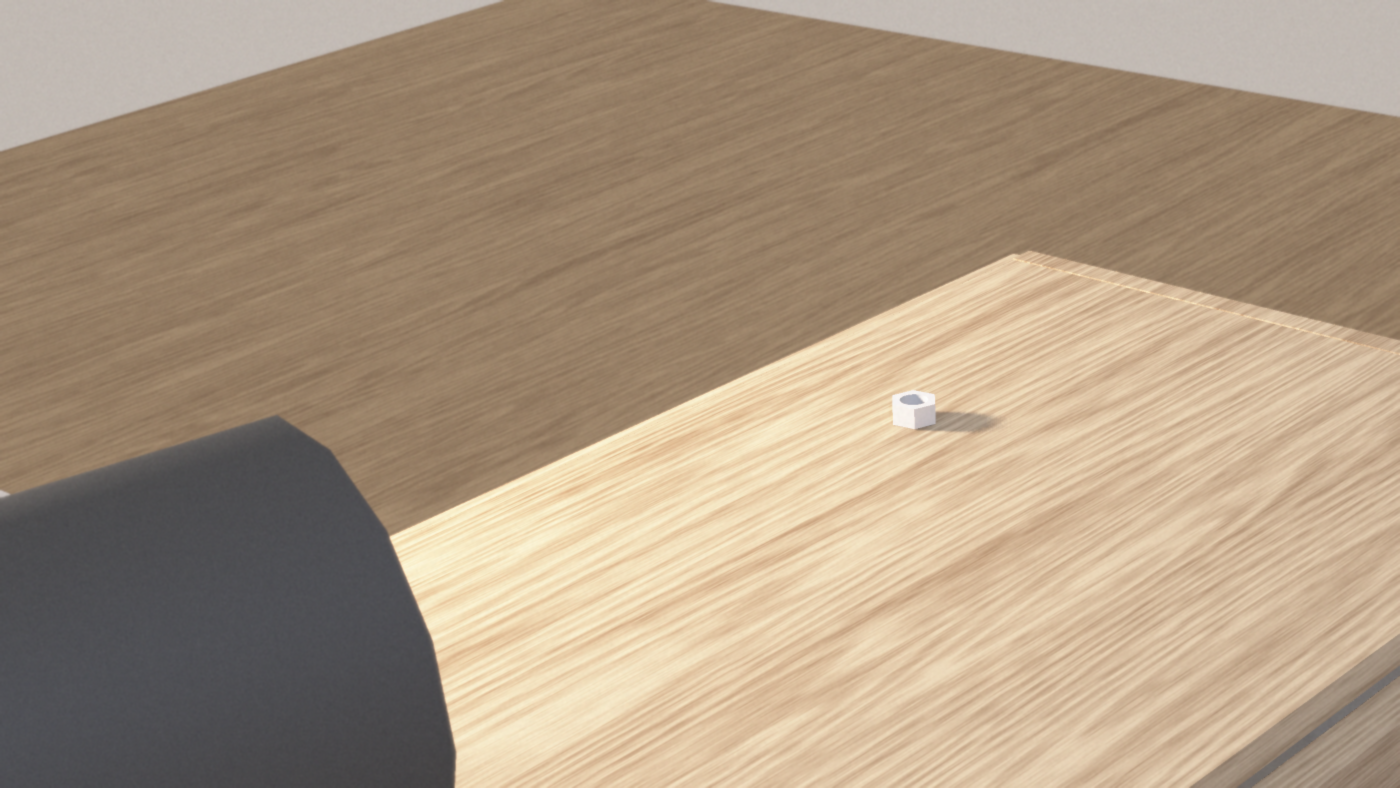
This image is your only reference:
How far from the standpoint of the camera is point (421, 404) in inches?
166.14

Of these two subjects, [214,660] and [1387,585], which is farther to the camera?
[1387,585]

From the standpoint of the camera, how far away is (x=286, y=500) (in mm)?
369

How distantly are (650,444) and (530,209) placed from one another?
4.393 m

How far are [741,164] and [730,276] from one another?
678mm

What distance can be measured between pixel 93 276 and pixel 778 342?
1.400 meters

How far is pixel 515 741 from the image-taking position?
2.001 ft

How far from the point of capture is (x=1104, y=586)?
0.668 m

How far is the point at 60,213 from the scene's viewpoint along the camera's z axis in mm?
5268

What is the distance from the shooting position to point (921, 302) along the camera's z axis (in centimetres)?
86.6

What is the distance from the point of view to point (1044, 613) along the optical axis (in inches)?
25.81

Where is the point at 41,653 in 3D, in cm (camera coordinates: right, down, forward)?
(-8.8, 3.5, 34.1)

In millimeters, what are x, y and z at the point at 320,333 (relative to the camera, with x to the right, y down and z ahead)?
(-677, -108, 4548)

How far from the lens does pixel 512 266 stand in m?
4.823

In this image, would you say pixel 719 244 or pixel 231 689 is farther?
pixel 719 244

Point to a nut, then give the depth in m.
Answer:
[913,409], 0.765 m

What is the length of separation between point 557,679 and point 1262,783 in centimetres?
17.3

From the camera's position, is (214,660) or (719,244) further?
(719,244)
